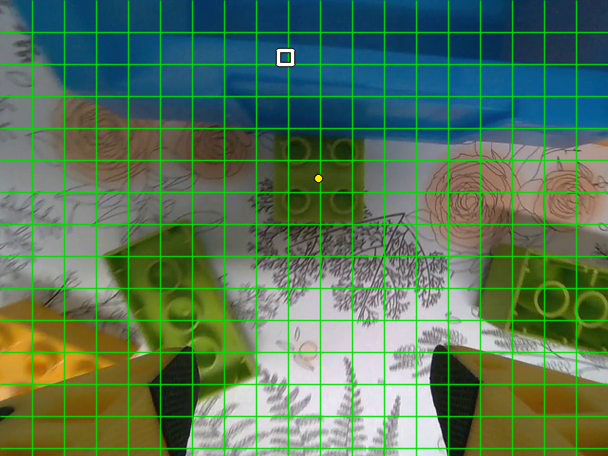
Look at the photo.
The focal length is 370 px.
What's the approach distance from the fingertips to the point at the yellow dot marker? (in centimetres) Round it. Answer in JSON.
{"result_cm": 5}
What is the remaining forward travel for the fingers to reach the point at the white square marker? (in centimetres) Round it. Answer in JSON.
{"result_cm": 3}
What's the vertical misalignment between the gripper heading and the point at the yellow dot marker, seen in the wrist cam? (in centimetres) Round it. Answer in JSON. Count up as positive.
{"up_cm": 3}
